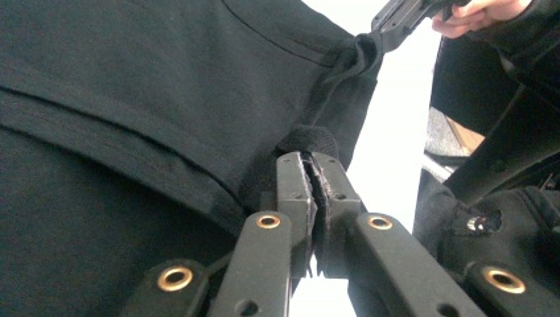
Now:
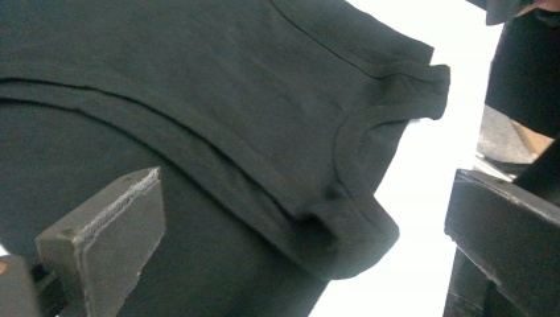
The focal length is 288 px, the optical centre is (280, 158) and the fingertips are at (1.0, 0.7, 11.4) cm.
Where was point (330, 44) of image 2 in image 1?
[281, 38]
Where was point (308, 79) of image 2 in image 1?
[259, 75]
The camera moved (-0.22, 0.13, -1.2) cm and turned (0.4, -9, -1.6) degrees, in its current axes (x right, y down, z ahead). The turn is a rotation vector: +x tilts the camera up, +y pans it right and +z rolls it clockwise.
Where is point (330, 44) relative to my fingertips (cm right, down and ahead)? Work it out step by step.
Match in image 1: (281, 38)
Lens distortion: small
With the camera's turn undone = (281, 38) rotated by (-0.4, 9, 1.6) degrees = (330, 39)
Shift in y = 39 - 44 = -5 px, too small to triangulate
Depth by eye ≈ 27.5 cm
Right of the camera ≈ 4.9 cm
Down from the camera ≈ -11.0 cm
From the fingertips = (right, down, depth) - fingertips = (4.9, -11.0, 27.5) - (1.0, 0.7, 11.4) = (3.9, -11.7, 16.1) cm
Would the fingertips close on that exact spot? no
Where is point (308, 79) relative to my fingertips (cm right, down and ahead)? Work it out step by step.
Match in image 1: (259, 75)
Lens distortion: small
With the camera's turn undone = (259, 75) rotated by (-0.4, 9, 1.6) degrees = (307, 77)
Shift in y = 77 - 79 = -2 px, too small to triangulate
Depth by eye ≈ 23.8 cm
Right of the camera = (x - centre x) × depth / focal length = (308 - 280) × 23.8 / 288 = 2.3 cm
Down from the camera = (y - centre y) × depth / focal length = (79 - 158) × 23.8 / 288 = -6.5 cm
From the fingertips = (right, down, depth) - fingertips = (2.3, -6.5, 23.8) - (1.0, 0.7, 11.4) = (1.3, -7.2, 12.4) cm
Would the fingertips close on that exact spot? no
